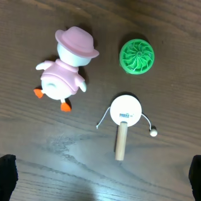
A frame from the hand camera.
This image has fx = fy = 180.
Question: Would you say the green ridged disc at column 137, row 57 is wider than 40 mm?
Answer: yes

